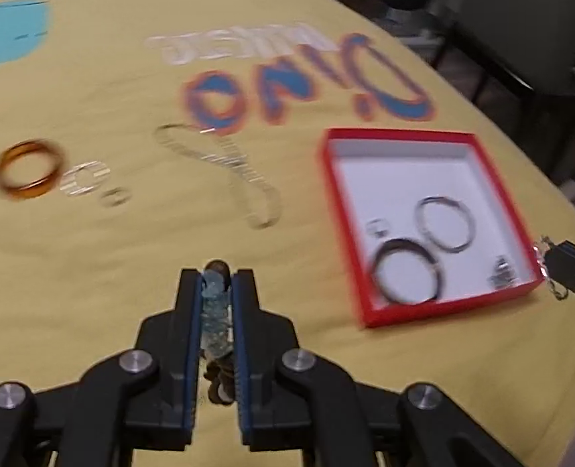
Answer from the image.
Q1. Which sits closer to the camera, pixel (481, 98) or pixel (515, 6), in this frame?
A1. Pixel (515, 6)

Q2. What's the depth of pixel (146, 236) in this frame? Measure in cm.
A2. 34.5 cm

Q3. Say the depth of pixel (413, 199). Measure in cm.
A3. 43.9 cm

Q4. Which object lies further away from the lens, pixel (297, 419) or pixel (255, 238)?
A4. Pixel (255, 238)

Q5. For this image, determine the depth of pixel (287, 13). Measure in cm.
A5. 67.9 cm

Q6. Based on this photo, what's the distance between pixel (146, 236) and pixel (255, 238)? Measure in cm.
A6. 9.7 cm

